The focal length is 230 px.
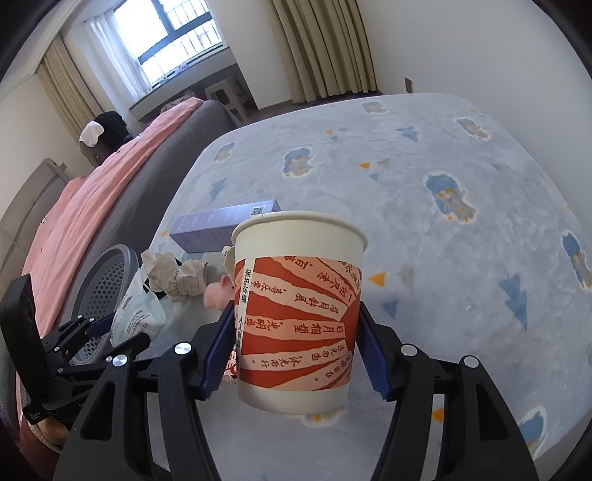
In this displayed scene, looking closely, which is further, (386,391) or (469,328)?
(469,328)

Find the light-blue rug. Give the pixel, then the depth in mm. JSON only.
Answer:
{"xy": [444, 229], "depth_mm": 199}

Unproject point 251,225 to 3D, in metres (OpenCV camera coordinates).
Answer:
(-0.020, -0.010, 0.098)

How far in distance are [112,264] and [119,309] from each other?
31.1 centimetres

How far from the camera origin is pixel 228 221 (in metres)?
0.236

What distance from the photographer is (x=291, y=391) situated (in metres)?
0.074

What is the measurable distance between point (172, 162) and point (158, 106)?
202.1 cm

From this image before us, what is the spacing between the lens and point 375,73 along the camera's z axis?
1306 millimetres

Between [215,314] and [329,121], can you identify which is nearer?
[215,314]

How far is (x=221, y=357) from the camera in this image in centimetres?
8.1

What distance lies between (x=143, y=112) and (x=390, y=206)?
285.2cm

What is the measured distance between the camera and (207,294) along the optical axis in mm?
207

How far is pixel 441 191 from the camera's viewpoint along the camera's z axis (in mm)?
227

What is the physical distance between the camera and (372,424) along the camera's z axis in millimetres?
125

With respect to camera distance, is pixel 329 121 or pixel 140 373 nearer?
pixel 140 373

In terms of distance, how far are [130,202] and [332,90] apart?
169.4 centimetres

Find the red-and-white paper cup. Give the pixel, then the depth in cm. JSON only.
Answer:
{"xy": [298, 322], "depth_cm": 8.1}

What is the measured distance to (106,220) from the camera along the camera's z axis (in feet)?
1.517

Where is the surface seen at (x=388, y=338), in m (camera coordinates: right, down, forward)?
(0.037, 0.037, 0.081)
